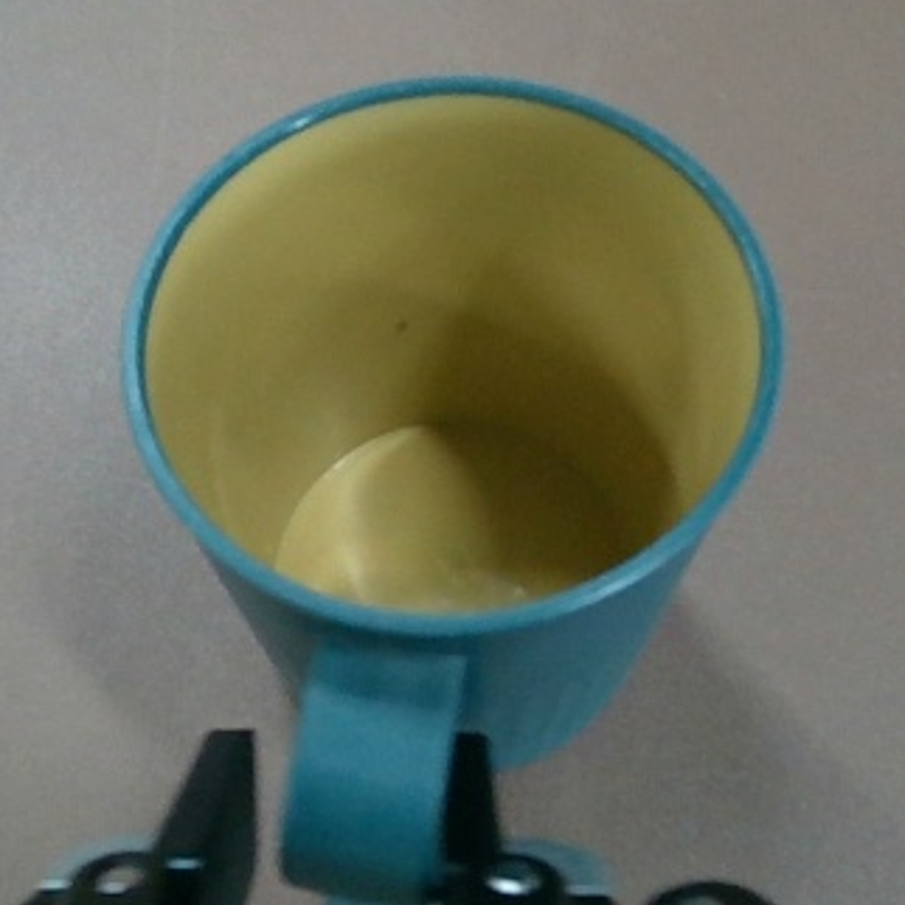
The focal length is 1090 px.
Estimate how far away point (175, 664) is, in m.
0.214
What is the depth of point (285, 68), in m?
0.294
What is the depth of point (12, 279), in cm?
26.2
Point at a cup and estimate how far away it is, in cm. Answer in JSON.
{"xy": [453, 344], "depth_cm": 21.2}
